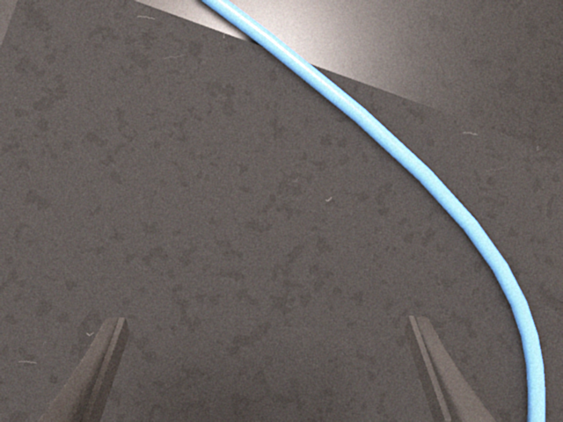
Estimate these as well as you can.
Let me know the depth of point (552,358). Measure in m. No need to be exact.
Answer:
about 0.20 metres
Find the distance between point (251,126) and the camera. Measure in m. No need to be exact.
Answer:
about 0.18 metres
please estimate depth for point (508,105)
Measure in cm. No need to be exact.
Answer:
about 20 centimetres
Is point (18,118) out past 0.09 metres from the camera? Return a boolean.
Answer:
true
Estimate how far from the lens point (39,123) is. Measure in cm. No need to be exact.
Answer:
about 18 centimetres
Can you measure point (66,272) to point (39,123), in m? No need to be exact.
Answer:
about 0.06 metres
